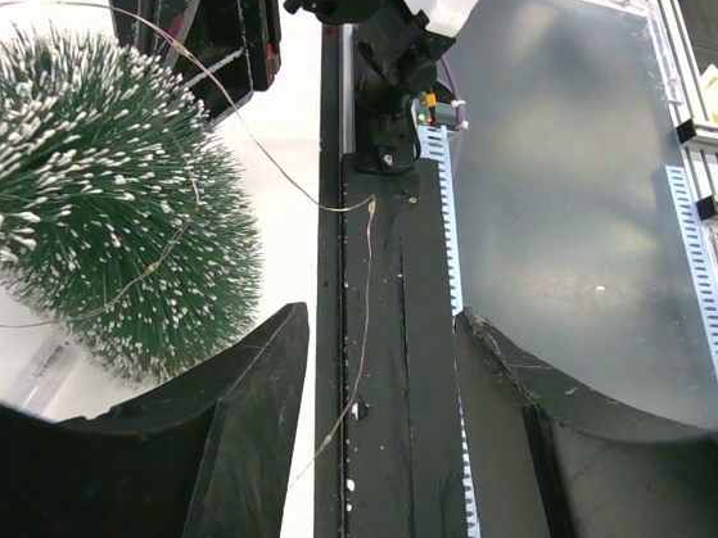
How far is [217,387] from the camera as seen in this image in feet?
0.29

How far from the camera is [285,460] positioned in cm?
11.8

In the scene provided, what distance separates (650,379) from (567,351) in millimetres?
116

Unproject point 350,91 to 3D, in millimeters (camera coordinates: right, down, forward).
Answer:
(-10, -204, 573)

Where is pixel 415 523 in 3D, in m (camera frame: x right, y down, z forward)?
(0.051, 0.228, 0.452)

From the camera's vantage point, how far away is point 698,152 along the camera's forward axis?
0.72 meters

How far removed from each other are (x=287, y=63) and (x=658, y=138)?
21.31 inches

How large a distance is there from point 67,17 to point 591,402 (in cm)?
61.6

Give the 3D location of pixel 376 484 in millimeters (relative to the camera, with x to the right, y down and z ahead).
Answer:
(16, 194, 455)

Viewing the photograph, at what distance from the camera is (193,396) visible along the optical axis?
8.3 cm

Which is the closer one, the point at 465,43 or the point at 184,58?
the point at 184,58

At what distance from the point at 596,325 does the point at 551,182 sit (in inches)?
7.27

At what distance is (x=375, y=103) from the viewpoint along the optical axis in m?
0.55

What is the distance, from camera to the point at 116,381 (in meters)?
0.42

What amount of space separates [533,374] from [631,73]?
2.679ft

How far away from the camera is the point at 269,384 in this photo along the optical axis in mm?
100

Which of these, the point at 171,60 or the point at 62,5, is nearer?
the point at 171,60

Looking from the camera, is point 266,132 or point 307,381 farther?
point 266,132

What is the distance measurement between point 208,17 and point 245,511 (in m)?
0.21

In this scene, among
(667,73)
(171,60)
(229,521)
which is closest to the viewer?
(229,521)

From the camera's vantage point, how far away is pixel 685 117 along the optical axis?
2.411 feet

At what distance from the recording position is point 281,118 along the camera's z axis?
0.55 metres

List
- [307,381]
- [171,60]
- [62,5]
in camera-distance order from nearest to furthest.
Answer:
[171,60]
[307,381]
[62,5]
